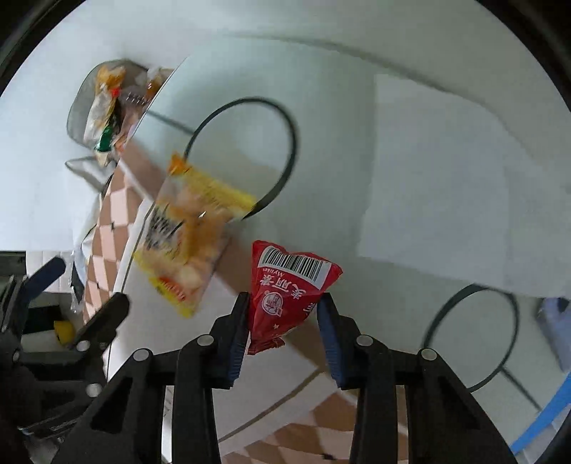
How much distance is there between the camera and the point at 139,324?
0.204 m

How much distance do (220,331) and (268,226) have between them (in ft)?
0.273

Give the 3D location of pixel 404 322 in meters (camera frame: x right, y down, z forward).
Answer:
(0.077, 0.051, 0.118)

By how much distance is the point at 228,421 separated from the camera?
160 millimetres

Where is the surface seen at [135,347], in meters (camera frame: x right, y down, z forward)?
(-0.191, 0.135, 0.210)

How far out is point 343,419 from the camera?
0.410 feet

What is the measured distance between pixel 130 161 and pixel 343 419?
358 mm

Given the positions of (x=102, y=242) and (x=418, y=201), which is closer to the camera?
(x=418, y=201)

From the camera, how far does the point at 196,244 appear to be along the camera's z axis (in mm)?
140

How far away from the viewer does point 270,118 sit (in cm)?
15.4

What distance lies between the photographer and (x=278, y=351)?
144 mm

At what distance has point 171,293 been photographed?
6.03 inches

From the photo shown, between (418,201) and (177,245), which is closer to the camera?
(418,201)

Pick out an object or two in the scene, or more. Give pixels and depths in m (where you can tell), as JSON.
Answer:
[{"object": "white paper sheet", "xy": [439, 186], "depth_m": 0.110}, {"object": "small red snack packet", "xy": [289, 289], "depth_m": 0.106}, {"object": "grey bowl", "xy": [82, 104]}]

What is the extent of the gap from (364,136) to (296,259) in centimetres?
9.5

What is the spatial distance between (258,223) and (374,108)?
11.9cm

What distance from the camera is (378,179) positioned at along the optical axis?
4.98 inches

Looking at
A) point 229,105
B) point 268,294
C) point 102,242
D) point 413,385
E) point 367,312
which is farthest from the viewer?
point 102,242
